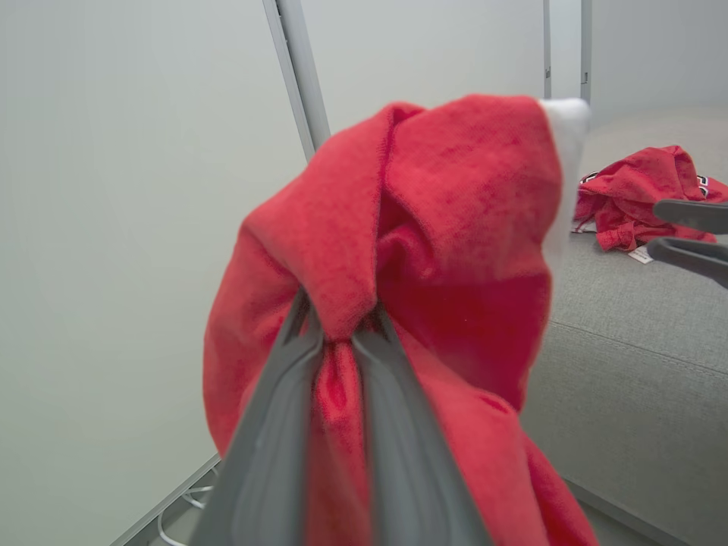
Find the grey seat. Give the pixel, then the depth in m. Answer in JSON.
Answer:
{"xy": [657, 365], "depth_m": 0.356}

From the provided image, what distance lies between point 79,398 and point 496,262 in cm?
62.4

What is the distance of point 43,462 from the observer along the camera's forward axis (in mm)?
480

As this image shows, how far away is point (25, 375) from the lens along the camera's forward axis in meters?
0.448

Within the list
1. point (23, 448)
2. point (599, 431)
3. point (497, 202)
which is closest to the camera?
point (497, 202)

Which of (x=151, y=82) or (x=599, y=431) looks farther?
(x=151, y=82)

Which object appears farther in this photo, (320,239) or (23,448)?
(23,448)

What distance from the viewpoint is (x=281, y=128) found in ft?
2.122

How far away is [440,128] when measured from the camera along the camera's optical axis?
0.277 feet

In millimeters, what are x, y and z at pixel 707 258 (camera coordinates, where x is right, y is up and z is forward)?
(182, 7, 198)

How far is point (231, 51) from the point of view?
553mm

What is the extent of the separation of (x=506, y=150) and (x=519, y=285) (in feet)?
0.109

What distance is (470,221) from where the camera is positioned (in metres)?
0.081

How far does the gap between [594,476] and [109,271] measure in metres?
0.668

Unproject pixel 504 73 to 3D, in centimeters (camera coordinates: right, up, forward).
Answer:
(43.0, 61.1, 112.1)

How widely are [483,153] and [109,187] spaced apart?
0.549 metres

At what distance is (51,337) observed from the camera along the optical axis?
46.2 cm

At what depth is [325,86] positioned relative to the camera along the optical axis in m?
0.694
